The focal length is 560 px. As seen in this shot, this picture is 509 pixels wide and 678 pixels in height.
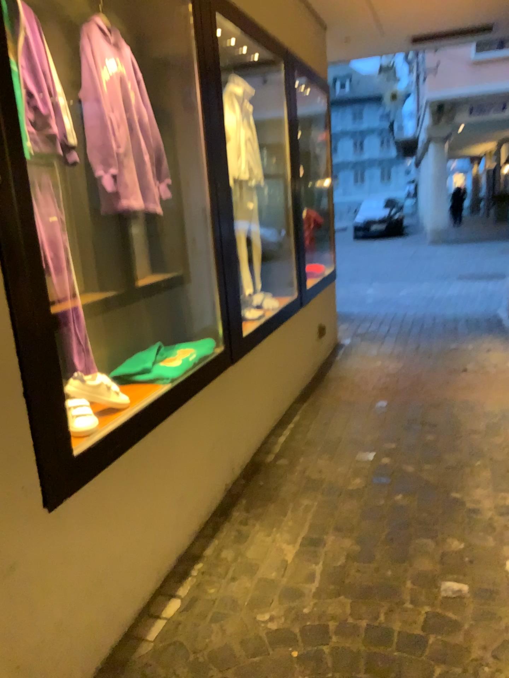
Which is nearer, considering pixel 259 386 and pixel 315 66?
pixel 259 386

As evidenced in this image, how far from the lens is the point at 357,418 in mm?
3488

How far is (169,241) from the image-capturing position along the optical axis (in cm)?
248

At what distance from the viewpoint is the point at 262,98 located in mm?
3344

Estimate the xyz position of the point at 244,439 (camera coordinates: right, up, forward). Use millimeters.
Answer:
(-48, -553, 2873)

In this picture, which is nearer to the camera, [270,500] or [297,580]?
[297,580]

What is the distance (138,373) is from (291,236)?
1913 mm

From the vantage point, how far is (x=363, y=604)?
1806 millimetres

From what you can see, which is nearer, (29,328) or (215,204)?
(29,328)

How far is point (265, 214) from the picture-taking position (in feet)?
12.3

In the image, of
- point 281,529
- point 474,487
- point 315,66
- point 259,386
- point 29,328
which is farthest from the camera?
point 315,66

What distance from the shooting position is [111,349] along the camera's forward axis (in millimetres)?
2170

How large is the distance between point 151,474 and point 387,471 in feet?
4.22

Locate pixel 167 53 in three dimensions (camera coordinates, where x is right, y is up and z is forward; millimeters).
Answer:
(-356, 1150, 2320)

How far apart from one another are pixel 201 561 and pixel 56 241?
1294mm

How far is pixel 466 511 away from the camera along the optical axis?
232cm

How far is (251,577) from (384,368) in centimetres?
266

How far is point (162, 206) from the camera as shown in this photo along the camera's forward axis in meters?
2.44

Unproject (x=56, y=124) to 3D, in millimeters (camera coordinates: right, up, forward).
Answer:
(-619, 649, 1762)

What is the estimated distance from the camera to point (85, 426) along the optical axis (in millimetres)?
1659

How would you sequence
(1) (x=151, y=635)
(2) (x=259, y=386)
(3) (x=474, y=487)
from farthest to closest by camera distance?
(2) (x=259, y=386) → (3) (x=474, y=487) → (1) (x=151, y=635)

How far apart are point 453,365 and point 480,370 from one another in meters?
0.23

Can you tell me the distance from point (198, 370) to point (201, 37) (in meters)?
1.39
